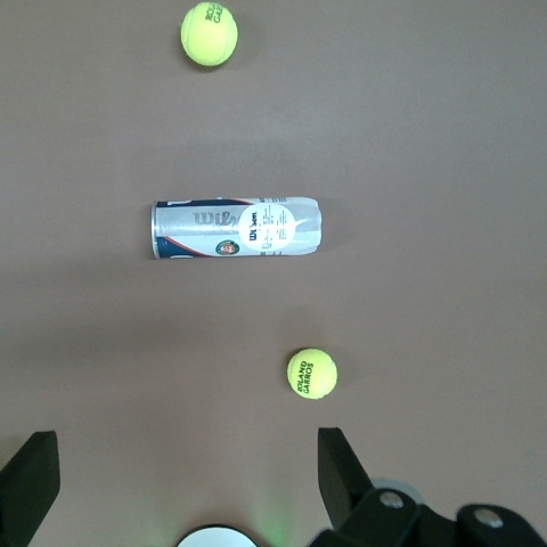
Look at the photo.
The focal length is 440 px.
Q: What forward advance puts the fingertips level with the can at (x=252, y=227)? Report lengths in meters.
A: 0.389 meters
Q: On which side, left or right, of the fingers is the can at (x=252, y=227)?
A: Right
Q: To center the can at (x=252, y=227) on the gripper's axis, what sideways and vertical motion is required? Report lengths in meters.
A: Right: 0.057 meters; up: 0.074 meters
